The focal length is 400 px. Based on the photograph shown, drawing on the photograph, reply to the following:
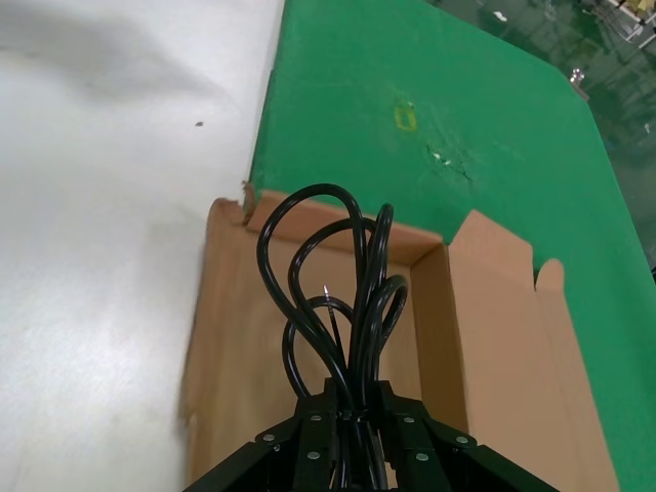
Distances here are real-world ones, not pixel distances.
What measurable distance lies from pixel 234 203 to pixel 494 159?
0.399 meters

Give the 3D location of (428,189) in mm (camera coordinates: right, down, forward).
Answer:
(116, -70, 473)

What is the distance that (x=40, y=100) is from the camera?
33.4 centimetres

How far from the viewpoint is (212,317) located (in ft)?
0.926

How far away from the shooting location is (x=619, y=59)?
3.410 metres

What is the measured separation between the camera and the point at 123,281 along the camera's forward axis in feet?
0.979

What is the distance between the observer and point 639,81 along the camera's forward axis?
3.363 meters

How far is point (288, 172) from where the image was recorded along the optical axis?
1.302 ft

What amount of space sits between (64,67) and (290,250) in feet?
0.861

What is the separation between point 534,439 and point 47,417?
0.383 metres

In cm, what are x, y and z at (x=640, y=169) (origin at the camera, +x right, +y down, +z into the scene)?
(210.5, -53.5, 269.6)

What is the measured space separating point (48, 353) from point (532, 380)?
0.413 m

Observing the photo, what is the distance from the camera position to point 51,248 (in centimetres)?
28.9

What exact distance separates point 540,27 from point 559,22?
35.2 cm

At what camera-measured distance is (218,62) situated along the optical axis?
43.3cm

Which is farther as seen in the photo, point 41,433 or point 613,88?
point 613,88

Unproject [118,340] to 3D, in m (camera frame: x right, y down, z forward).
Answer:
(-0.149, 0.065, 0.280)

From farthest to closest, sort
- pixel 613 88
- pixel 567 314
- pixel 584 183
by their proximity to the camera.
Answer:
1. pixel 613 88
2. pixel 584 183
3. pixel 567 314

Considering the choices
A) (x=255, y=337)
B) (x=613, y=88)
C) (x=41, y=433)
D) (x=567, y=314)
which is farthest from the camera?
(x=613, y=88)

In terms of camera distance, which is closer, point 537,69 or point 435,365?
point 435,365

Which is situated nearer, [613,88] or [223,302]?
[223,302]

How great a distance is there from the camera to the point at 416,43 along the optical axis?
0.602 meters

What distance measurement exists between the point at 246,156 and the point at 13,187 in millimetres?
188
